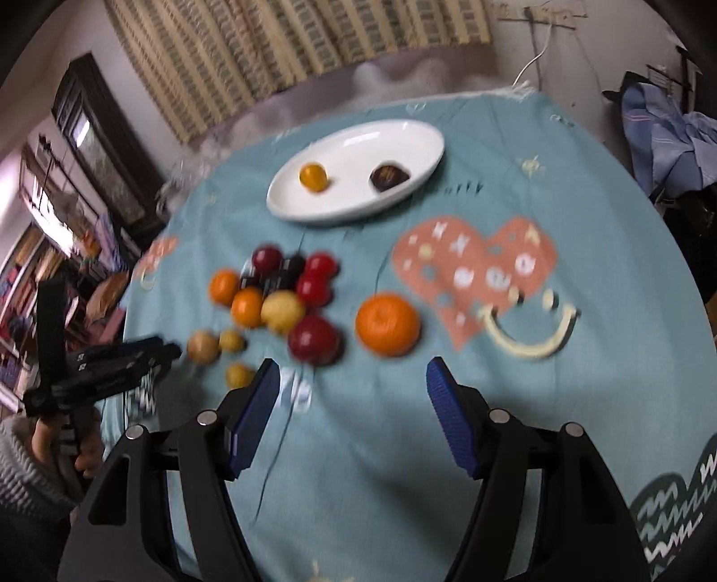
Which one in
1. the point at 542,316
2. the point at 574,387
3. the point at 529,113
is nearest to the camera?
the point at 574,387

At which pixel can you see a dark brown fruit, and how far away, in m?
[388, 177], 0.295 m

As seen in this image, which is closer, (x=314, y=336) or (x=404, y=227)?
(x=314, y=336)

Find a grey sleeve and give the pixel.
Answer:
[27,466]

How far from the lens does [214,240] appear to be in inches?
16.16

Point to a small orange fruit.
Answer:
(313, 177)

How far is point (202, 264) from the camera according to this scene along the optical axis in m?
0.383

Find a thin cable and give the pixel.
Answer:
(276, 454)

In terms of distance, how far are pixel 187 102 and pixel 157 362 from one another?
1251 mm

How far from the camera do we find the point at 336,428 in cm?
18.1

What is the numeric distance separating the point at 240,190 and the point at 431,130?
1.235ft

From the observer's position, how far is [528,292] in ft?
0.606

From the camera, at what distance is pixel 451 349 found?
0.606ft

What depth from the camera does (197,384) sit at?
250 mm

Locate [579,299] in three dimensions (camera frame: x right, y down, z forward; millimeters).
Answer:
(172, 5, 159)

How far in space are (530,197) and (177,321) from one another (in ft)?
1.511

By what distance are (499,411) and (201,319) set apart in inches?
13.23

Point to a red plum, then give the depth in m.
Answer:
[314, 340], 0.195 m

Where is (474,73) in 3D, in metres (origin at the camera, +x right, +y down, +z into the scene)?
(0.449, -0.827, 0.717)

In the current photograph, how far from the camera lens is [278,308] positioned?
0.228 metres

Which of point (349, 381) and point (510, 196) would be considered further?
point (510, 196)

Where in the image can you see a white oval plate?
[359, 197]

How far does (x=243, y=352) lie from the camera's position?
0.255m
